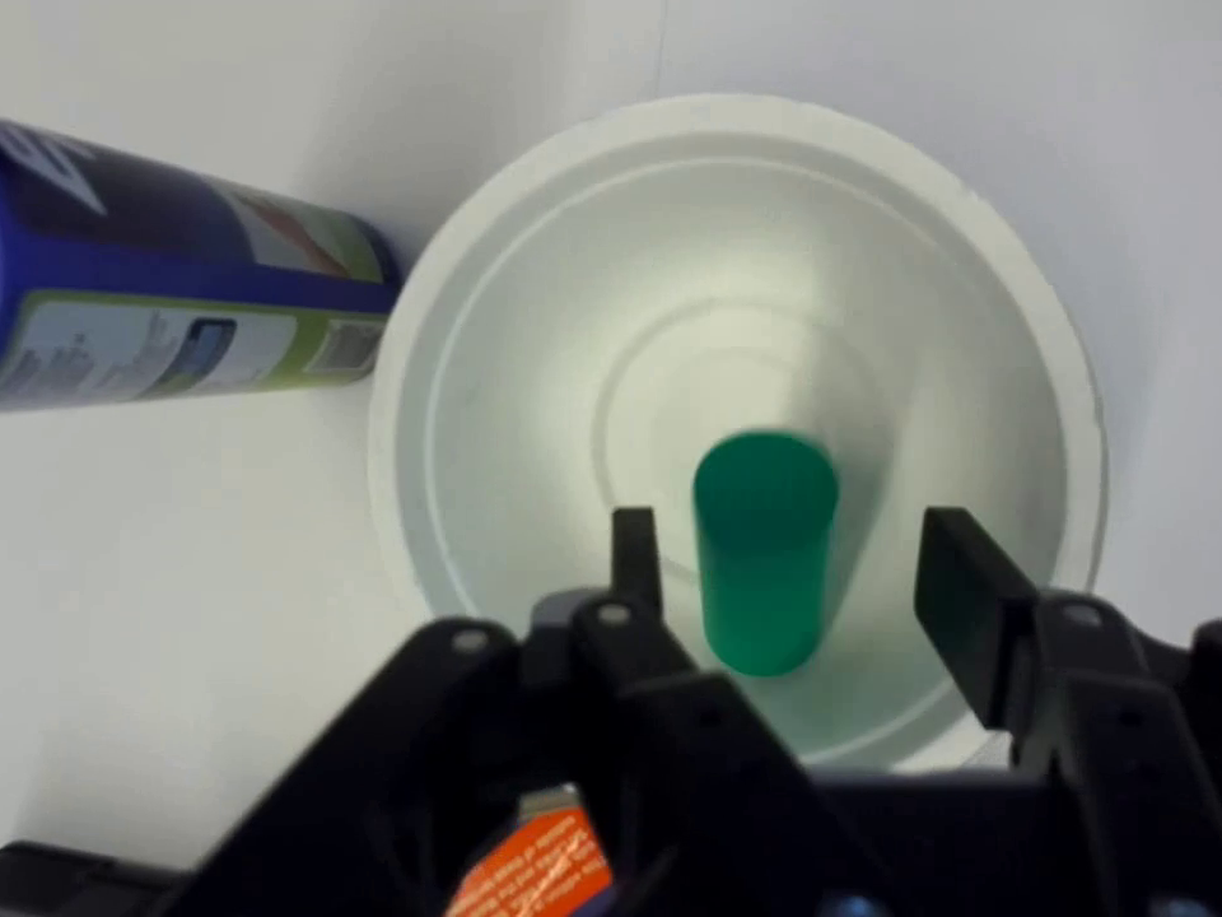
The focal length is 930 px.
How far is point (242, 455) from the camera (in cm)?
28.8
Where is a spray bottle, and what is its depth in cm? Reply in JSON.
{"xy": [177, 287], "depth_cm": 16.3}
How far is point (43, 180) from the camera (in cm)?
14.0
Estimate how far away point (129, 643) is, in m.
0.306
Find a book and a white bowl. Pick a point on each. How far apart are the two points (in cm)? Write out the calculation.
Book: at (540, 869), depth ≈ 23.2 cm
White bowl: at (736, 119), depth ≈ 18.8 cm
Difference in the image plane ≈ 17.6 cm
Depth difference = 23.2 − 18.8 = 4.4 cm
Straight-line distance = √(difference in the image plane² + depth difference²) = √(17.6² + 4.4²) = 18.1 cm
